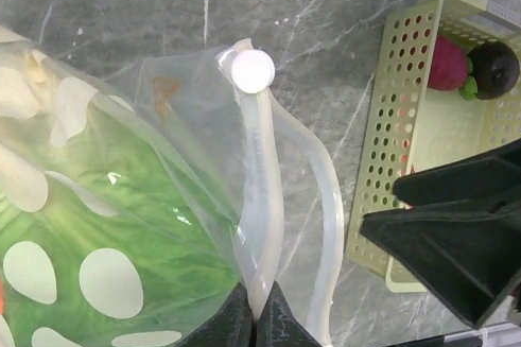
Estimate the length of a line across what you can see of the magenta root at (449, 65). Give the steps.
Physical size ≈ 4.9 cm
Edge pixels: (445, 91), (454, 44)
Apparent size = √((454 − 445)² + (91 − 44)²) = 48 px
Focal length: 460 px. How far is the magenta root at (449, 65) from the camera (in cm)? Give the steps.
Depth = focal length × physical size / apparent size = 460 × 4.9 / 48 = 47.0 cm
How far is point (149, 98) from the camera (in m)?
0.382
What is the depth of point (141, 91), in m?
0.379
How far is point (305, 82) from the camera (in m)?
0.456
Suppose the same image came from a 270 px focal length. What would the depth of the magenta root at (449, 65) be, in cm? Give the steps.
Depth = focal length × physical size / apparent size = 270 × 4.9 / 48 = 27.6 cm
